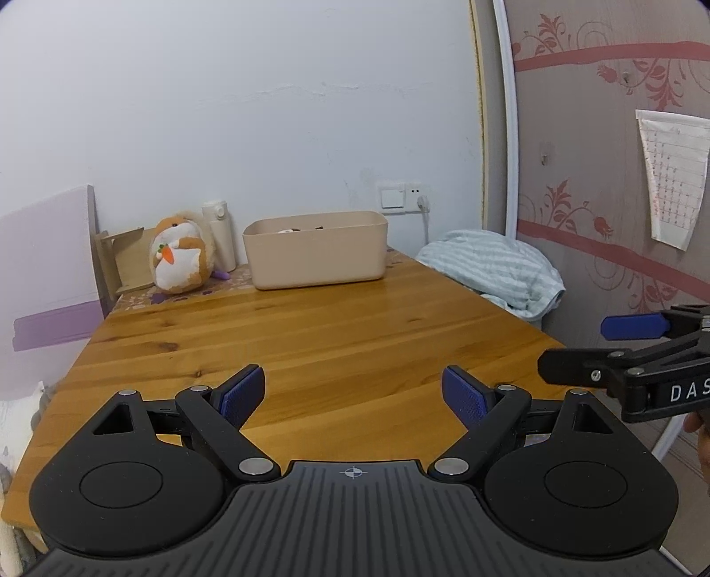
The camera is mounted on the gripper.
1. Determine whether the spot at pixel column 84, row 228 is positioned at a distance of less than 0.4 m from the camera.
no
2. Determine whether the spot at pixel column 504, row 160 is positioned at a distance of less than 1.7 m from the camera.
yes
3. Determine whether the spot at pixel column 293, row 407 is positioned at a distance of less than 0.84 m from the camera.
yes
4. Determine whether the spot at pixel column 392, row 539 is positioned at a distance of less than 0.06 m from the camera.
yes
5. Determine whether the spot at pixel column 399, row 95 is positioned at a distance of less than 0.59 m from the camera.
no
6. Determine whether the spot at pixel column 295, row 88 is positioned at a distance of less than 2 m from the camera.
yes
